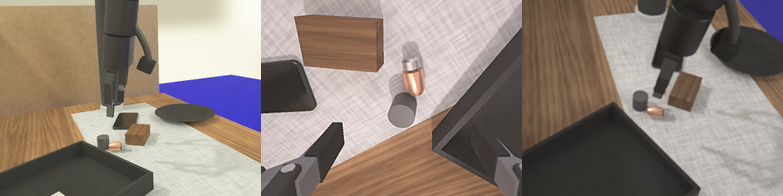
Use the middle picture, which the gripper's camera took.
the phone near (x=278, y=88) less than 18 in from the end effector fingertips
yes
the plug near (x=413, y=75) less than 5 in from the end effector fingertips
yes
